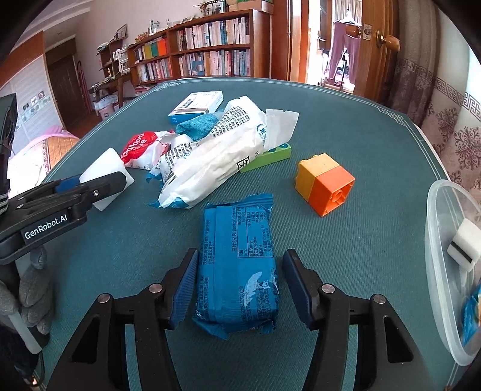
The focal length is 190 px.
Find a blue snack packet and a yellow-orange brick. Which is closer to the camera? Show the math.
Blue snack packet: pixel (237, 265), depth: about 10.3 cm
Yellow-orange brick: pixel (326, 183), depth: about 12.7 cm
Comparison: 10.3 < 12.7
Closer: blue snack packet
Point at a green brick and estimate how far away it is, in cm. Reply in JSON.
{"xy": [271, 156], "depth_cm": 18.2}
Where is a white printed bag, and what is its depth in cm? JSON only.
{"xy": [216, 150], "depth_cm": 13.7}
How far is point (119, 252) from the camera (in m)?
0.133
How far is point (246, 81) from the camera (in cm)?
39.7
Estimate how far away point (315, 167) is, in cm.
13.8
